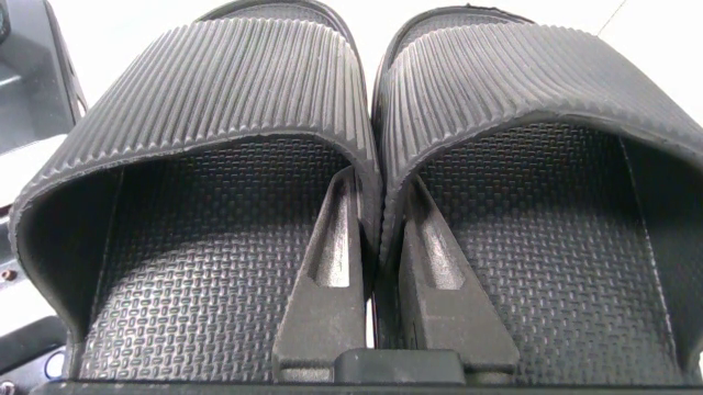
The distance between the lens and pixel column 60, row 124 is 31.8 cm.
The distance between the lens and pixel column 22, row 171 is 30.4 cm.
The distance from the camera to pixel column 53, row 142 is 31.2 cm.
From pixel column 60, row 124 to pixel column 22, row 171 it is 5.0 cm.
